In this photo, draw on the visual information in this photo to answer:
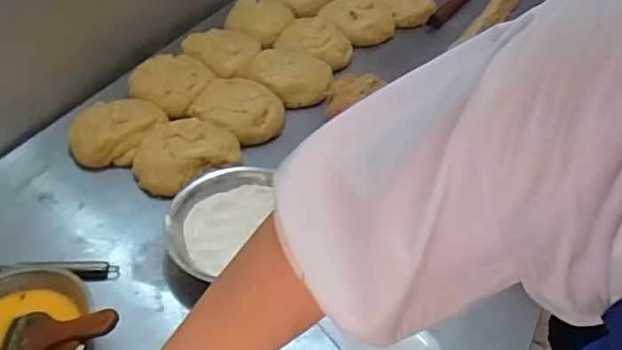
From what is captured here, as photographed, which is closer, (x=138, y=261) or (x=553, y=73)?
(x=553, y=73)

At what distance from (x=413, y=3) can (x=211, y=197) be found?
2.073ft

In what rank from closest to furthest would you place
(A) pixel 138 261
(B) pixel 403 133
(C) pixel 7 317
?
(B) pixel 403 133
(C) pixel 7 317
(A) pixel 138 261

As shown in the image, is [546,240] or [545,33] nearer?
[545,33]

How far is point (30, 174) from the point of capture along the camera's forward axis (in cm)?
83.2

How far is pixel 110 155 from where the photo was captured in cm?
84.0

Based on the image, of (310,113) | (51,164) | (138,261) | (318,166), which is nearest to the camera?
(318,166)

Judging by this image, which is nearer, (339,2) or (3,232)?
(3,232)

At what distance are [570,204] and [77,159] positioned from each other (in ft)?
2.508

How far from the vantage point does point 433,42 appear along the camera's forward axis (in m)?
1.129

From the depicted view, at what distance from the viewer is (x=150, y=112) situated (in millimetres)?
876

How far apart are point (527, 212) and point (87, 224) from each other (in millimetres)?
656

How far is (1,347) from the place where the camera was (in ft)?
2.024

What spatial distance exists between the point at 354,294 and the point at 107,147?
58.6cm

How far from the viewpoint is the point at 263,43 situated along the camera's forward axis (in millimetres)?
1035

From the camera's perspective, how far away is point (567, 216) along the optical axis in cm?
26.0

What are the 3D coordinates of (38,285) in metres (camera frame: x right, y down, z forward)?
(-0.319, 0.129, 0.657)

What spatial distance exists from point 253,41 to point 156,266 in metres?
0.484

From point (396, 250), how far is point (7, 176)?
0.709 metres

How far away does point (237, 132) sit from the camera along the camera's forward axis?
34.30 inches

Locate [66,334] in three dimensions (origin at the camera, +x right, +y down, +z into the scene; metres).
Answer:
(-0.256, 0.167, 0.588)

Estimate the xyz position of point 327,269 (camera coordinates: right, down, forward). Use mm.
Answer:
(10, 58, 343)

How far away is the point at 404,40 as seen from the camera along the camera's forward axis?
1111mm
